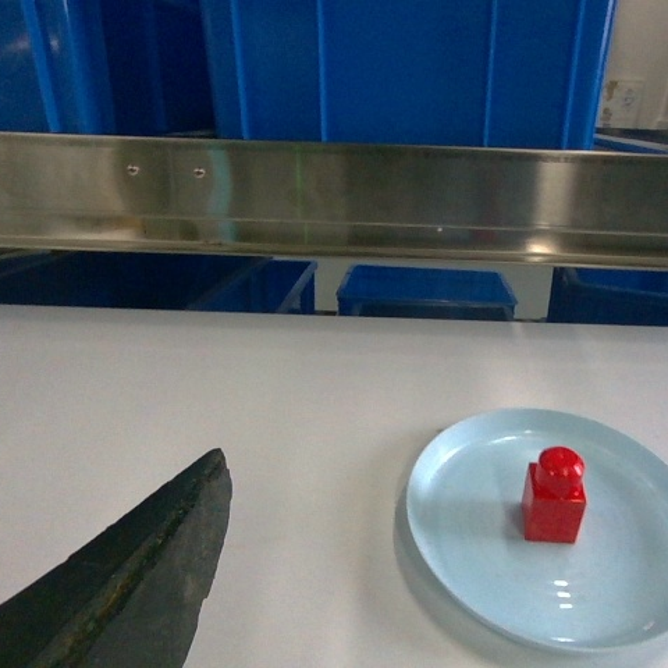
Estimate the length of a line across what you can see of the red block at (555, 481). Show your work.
Real size ≈ 5.9 cm
Edge pixels: (552, 541), (558, 447)
Size in pixels = √((558 - 552)² + (541 - 447)²) = 94 px
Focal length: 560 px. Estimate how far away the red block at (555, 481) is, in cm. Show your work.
Distance from the camera = focal length · real size / size in pixels = 560 · 5.9 / 94 = 35.1 cm
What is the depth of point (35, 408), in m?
0.44
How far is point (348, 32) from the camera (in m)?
0.42
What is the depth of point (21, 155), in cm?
45.6
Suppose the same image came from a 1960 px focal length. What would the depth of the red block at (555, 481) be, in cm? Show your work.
Distance from the camera = focal length · real size / size in pixels = 1960 · 5.9 / 94 = 123.0 cm
